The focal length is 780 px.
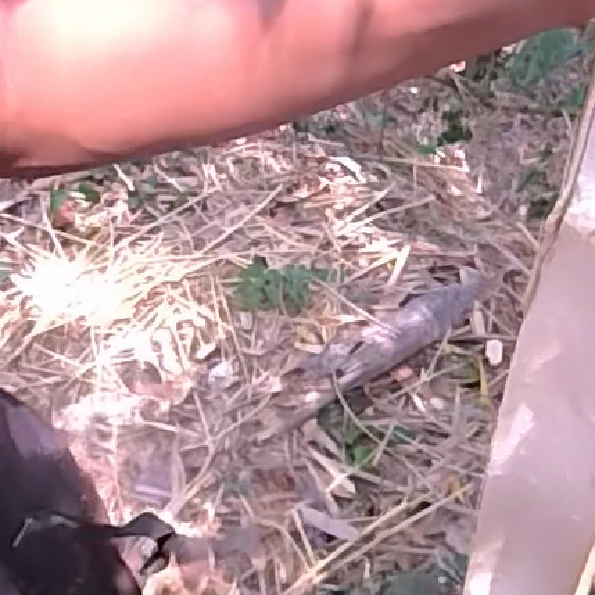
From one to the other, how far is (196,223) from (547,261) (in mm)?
1477

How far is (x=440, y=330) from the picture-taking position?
164.2 cm

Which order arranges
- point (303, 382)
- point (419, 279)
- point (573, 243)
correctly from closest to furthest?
point (573, 243) < point (303, 382) < point (419, 279)

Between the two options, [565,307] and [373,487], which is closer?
[565,307]

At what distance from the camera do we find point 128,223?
1832mm

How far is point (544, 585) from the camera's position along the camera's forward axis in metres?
0.572

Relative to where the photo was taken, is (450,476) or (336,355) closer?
(450,476)

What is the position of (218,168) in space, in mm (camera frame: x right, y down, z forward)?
(-198, -332, 1967)

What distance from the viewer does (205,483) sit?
4.758 feet

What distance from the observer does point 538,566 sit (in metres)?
0.573

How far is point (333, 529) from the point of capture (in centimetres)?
137.6

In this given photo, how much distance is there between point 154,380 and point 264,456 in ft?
0.999

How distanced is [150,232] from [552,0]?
1582mm

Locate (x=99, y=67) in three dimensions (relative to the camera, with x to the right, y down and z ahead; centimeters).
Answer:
(-8.2, -9.6, 31.9)

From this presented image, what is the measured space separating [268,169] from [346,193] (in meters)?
0.210

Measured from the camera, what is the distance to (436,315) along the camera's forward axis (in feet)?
5.382

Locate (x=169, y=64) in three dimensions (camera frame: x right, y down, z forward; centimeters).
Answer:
(-5.2, -9.7, 31.9)

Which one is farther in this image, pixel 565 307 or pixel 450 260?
pixel 450 260

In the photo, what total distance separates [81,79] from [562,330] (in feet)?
0.970

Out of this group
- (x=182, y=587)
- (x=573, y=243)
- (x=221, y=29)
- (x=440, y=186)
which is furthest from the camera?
(x=440, y=186)

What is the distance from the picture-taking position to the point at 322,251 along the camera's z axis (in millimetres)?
1778

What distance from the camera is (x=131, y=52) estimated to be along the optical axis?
31.8cm

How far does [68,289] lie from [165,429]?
42.2 centimetres
